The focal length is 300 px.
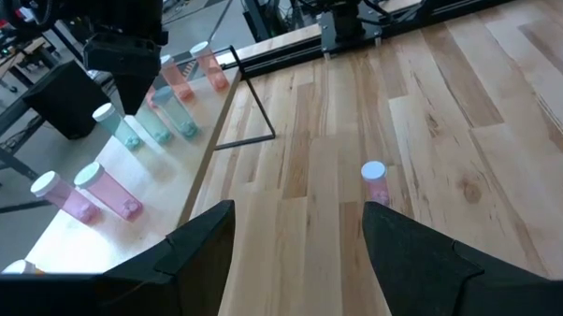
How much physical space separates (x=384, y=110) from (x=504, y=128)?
6.43 inches

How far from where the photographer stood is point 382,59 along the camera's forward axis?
59.7 centimetres

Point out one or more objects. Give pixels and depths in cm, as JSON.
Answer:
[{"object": "lone pink bottle", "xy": [375, 180], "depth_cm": 34.2}]

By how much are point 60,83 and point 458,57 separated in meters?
3.439

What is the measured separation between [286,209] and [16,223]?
9.395 ft

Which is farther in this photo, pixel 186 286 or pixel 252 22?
pixel 252 22

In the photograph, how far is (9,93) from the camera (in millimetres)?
3290

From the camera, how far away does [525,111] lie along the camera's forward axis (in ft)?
1.307

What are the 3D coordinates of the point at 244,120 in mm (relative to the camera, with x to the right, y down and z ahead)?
(-77, -78, 629)

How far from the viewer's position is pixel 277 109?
0.609m

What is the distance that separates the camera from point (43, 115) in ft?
9.419

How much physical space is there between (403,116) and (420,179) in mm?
128

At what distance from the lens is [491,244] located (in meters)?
0.307

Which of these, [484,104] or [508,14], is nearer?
[484,104]

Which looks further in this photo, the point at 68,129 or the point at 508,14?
the point at 68,129

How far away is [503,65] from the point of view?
1.541 ft

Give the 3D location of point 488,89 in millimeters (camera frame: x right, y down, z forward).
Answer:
(305, -101, 448)

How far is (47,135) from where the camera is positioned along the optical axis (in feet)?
11.234
